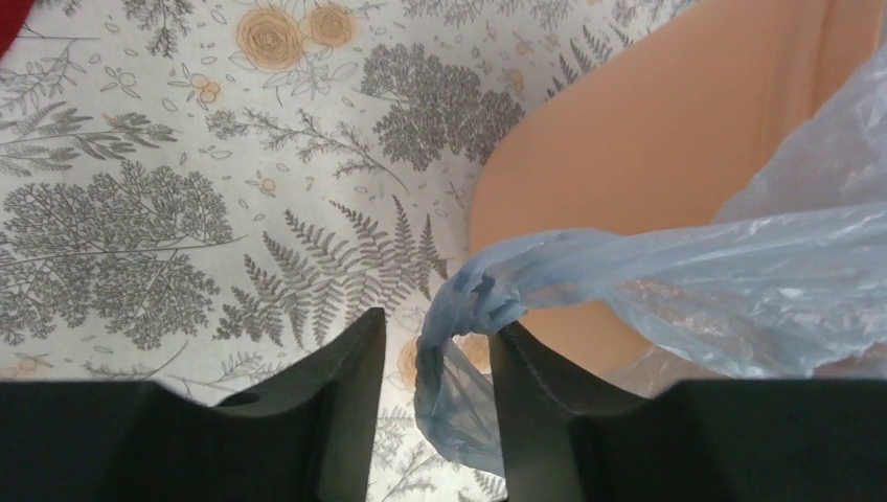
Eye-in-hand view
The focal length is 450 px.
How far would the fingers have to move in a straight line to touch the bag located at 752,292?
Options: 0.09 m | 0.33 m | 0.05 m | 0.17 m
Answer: 0.09 m
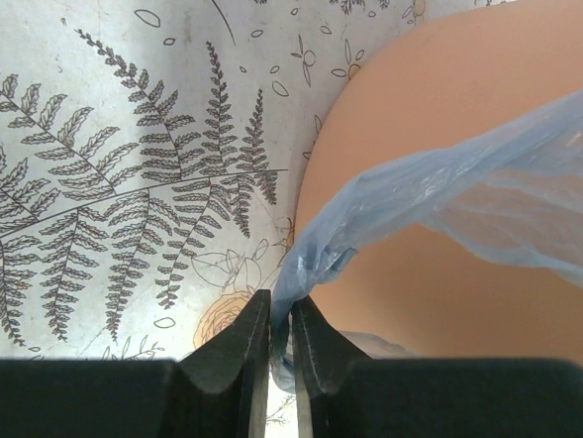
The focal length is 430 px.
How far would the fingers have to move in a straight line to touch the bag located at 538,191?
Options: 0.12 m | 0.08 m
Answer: 0.08 m
